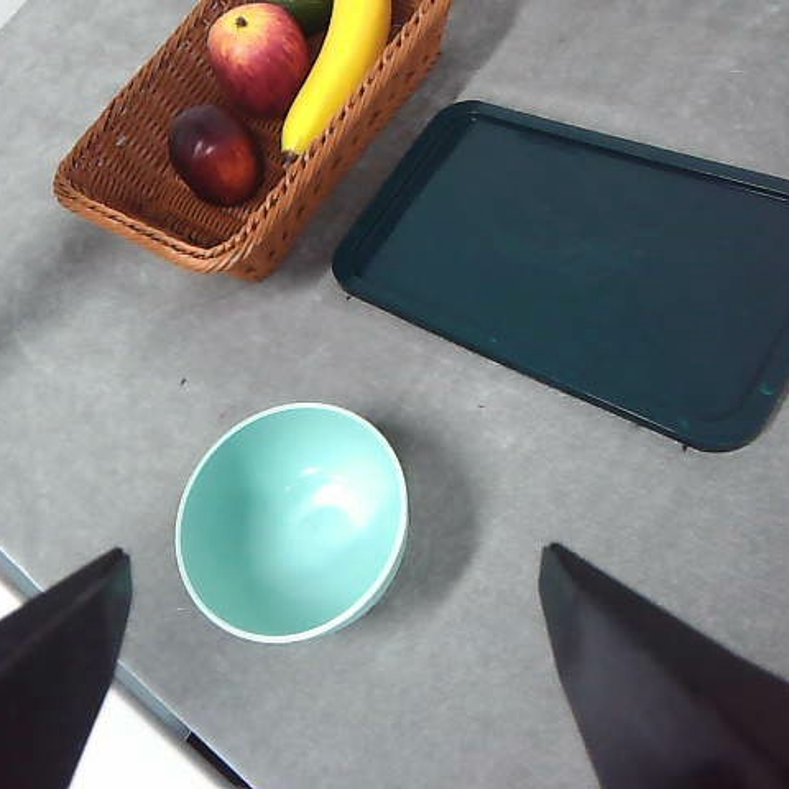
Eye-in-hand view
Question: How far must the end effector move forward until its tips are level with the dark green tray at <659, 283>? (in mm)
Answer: ~292 millimetres

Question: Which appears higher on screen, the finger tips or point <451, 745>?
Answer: the finger tips

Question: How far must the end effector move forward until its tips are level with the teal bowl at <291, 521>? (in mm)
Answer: ~254 millimetres

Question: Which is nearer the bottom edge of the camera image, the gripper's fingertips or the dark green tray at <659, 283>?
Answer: the gripper's fingertips

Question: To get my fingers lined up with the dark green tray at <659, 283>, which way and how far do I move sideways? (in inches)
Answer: right by 6.9 inches

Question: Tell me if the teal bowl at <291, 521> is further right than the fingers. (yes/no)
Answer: no

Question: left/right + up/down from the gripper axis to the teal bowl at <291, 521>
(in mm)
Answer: left by 25 millimetres, then down by 144 millimetres

